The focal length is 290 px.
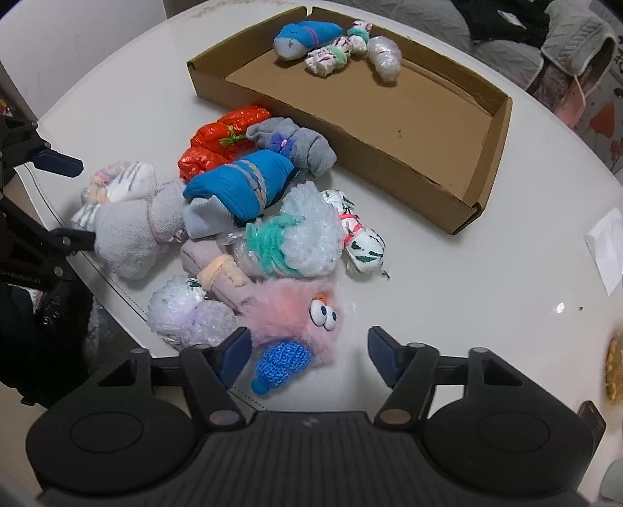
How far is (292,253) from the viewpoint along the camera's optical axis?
0.17m

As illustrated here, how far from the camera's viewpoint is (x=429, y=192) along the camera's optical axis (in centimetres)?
20.2

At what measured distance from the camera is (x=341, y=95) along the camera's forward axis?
0.27 meters

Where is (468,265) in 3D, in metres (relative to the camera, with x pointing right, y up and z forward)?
(0.132, 0.011, 0.229)

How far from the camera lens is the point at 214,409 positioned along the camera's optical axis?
0.199 ft

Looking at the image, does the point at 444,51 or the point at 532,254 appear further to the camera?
the point at 444,51

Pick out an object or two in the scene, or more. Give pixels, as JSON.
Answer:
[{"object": "pink furry toy", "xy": [292, 312]}]

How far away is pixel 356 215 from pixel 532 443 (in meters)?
0.19

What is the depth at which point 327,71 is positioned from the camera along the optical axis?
271mm

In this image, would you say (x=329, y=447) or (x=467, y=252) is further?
(x=467, y=252)

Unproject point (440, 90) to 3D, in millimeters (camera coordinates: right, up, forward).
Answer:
(159, 243, 291)

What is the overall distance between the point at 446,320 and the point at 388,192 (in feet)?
0.38

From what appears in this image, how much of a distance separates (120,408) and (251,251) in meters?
0.14

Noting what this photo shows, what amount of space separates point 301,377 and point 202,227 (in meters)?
0.12

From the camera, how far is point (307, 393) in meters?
0.19

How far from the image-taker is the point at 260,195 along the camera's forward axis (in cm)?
18.9

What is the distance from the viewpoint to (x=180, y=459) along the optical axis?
0.04 m

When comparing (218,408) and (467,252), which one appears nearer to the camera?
(218,408)
